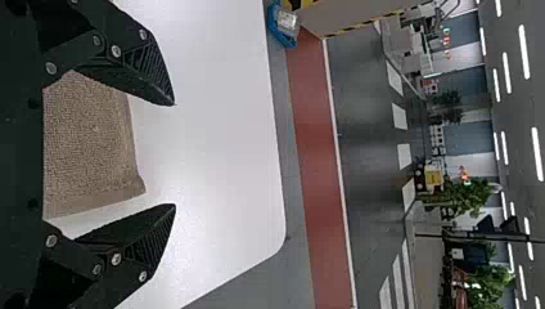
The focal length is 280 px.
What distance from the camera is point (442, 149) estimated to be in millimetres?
13566

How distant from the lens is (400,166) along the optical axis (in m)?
6.307

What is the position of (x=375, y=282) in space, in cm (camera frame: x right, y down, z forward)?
(132.1, 171.9, 369.3)

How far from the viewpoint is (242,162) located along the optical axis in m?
0.384

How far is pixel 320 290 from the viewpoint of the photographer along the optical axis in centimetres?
231.6

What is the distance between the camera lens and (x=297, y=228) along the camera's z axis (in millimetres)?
2097

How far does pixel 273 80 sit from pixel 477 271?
1297.6 cm

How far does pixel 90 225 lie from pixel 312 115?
2430mm

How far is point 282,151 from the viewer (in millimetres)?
2037

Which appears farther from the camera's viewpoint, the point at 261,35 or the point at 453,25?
the point at 453,25

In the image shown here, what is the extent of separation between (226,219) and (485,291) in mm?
13296

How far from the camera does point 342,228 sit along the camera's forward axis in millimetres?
2889

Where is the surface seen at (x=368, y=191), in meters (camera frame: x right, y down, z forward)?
(1.268, 0.524, 3.863)

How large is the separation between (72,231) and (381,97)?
222.42 inches

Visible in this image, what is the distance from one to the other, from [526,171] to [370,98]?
20.832ft

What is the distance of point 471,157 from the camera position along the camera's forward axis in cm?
1310.0

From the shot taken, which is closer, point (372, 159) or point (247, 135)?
point (247, 135)

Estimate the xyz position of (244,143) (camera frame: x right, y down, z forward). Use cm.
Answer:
(-4.5, -1.4, 39.4)

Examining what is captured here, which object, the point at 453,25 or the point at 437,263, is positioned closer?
the point at 437,263

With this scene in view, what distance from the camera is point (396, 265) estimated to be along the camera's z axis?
4.829 meters

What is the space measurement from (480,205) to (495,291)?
5114 millimetres

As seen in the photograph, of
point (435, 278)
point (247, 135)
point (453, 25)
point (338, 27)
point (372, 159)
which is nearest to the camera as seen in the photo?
point (247, 135)

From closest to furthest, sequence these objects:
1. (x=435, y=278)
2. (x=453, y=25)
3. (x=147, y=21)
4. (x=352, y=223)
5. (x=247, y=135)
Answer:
(x=147, y=21) < (x=247, y=135) < (x=352, y=223) < (x=435, y=278) < (x=453, y=25)
